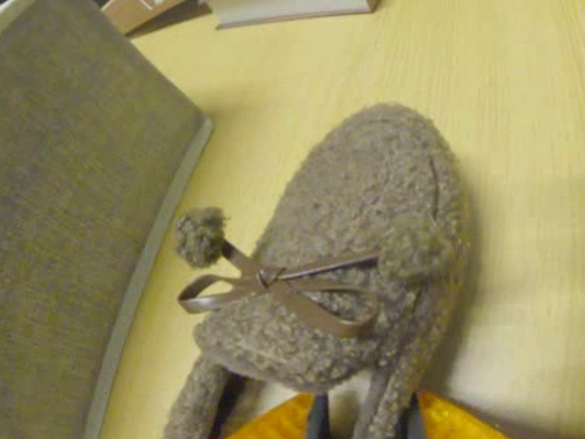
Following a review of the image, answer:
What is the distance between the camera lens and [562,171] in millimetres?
192

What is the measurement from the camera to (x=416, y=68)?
0.268 meters

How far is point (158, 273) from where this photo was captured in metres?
0.271

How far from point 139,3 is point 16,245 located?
0.363m

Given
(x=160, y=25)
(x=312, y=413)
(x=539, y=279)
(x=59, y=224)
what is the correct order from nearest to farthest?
(x=312, y=413), (x=539, y=279), (x=59, y=224), (x=160, y=25)

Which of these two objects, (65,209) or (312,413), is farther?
(65,209)

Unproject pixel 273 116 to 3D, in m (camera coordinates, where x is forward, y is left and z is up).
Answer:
(0.299, 0.015, 0.081)

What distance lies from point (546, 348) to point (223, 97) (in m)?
0.296

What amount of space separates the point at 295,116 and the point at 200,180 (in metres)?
0.080

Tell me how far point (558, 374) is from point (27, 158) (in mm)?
269

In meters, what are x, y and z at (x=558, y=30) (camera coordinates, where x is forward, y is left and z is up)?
(0.234, -0.171, 0.149)

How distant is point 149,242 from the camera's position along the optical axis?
0.281 metres

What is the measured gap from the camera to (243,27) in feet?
1.243

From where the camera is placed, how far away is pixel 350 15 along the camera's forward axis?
1.066 feet

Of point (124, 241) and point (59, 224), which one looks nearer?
point (59, 224)

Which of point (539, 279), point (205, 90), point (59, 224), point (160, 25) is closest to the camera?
point (539, 279)

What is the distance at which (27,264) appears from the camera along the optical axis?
20.0 centimetres

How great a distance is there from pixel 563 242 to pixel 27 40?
285 mm

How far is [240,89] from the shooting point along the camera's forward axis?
0.333m

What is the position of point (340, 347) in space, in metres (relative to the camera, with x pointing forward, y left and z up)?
(0.122, -0.013, -0.042)

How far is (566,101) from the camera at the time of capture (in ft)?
0.685

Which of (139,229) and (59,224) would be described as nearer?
(59,224)

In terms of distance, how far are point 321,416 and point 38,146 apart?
19.3cm
